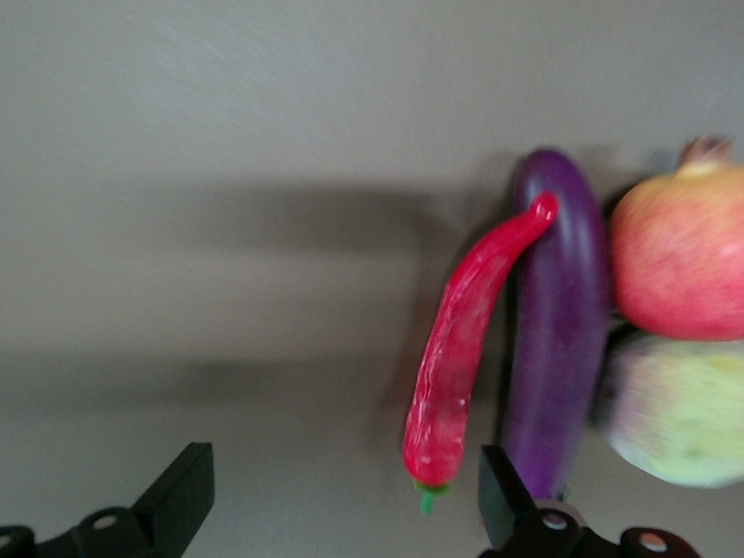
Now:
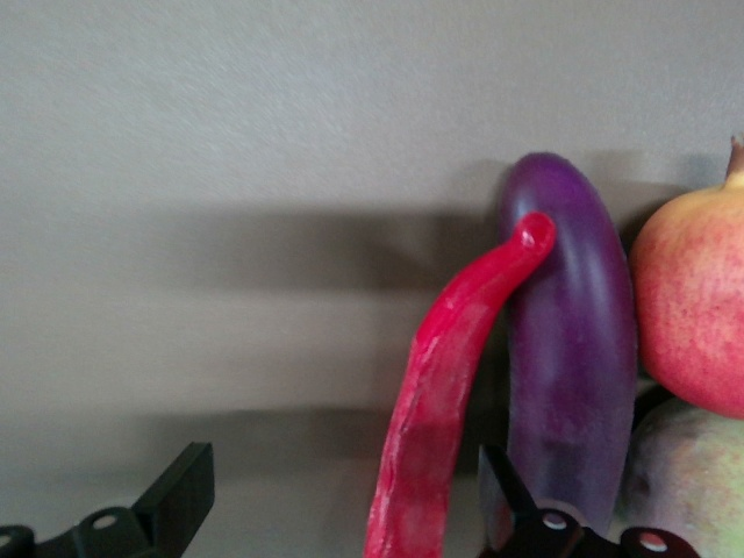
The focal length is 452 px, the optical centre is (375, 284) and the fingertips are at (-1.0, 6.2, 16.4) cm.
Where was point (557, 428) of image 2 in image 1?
[552, 347]
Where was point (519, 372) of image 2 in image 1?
[525, 308]
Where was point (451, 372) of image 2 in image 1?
[476, 308]
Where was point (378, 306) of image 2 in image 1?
[419, 260]
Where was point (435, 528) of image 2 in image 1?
[460, 425]
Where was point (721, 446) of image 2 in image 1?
[663, 359]
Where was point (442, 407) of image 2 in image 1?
[467, 335]
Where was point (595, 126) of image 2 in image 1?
[585, 126]
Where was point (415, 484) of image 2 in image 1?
[446, 393]
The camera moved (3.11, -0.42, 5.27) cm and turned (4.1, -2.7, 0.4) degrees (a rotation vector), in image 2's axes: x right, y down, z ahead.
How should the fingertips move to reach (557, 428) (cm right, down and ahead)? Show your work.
In image 1: (552, 347)
Lens distortion: small
With the camera's turn undone = (552, 347) rotated by (-4.1, 2.7, -0.4) degrees = (580, 381)
Parallax in y = 381 - 428 = -47 px
Pixels from centre = 381 - 284 = 97 px
Depth = (focal length × move down - pixels from centre × move ahead) / parallax = (452 × (-0.42) - 97 × 5.27) / (-47) = (-189.84 - 511.19) / (-47) = -701.03 / (-47) = 14.9 cm
Right of the camera = (x - centre x) × depth / focal length = (557 - 375) × 14.9 / 452 = 6.0 cm
Down from the camera = (y - centre y) × depth / focal length = (428 - 284) × 14.9 / 452 = 4.7 cm
Offset = (right, down, depth) - fingertips = (6.0, 4.7, 14.9) - (-1.0, 6.2, 16.4) = (7.0, -1.5, -1.5) cm
If I closed now, would that point be between the fingertips? no
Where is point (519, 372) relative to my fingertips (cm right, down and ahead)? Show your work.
In image 1: (525, 308)
Lens distortion: small
With the camera's turn undone = (525, 308) rotated by (-4.1, 2.7, -0.4) degrees = (550, 340)
Parallax in y = 340 - 372 = -32 px
Pixels from centre = 340 - 284 = 56 px
Depth = (focal length × move down - pixels from centre × move ahead) / parallax = (452 × (-0.42) - 56 × 5.27) / (-32) = (-189.84 - 295.12) / (-32) = -484.96 / (-32) = 15.2 cm
Right of the camera = (x - centre x) × depth / focal length = (519 - 375) × 15.2 / 452 = 4.8 cm
Down from the camera = (y - centre y) × depth / focal length = (372 - 284) × 15.2 / 452 = 3.0 cm
Offset = (right, down, depth) - fingertips = (4.8, 3.0, 15.2) - (-1.0, 6.2, 16.4) = (5.8, -3.2, -1.2) cm
If I closed now, would that point be between the fingertips? no
